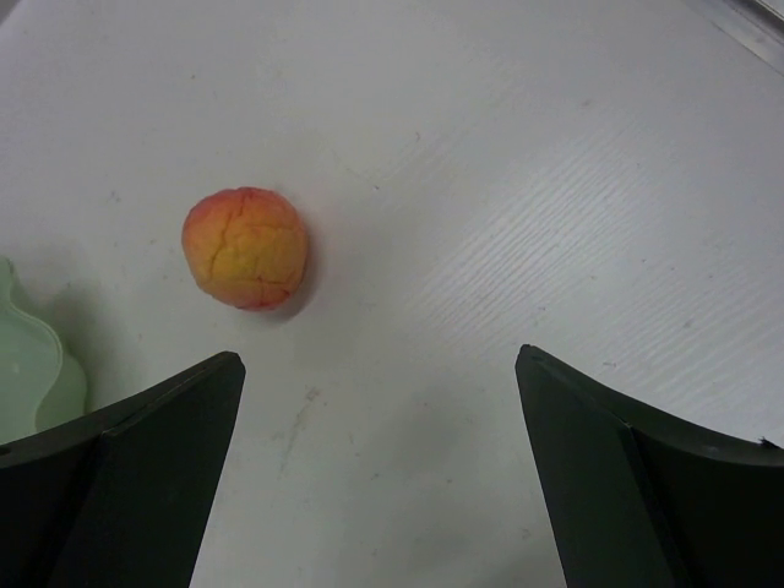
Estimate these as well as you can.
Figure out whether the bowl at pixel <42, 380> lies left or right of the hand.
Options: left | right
left
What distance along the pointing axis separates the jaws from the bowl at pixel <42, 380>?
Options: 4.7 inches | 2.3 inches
2.3 inches
